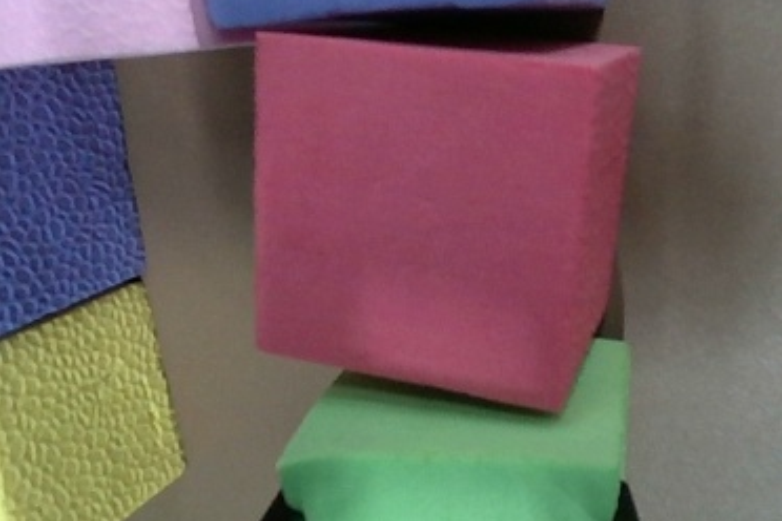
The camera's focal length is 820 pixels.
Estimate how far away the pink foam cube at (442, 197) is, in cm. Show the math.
True size ≈ 5.8 cm
Edges: (436, 385), (448, 49)
Size in pixels = √((448 − 436)² + (385 − 49)²) = 336 px
Distance = focal length × true size / size in pixels = 820 × 5.8 / 336 = 14.2 cm
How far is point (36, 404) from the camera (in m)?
0.193
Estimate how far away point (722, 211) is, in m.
0.181
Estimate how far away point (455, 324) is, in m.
0.140
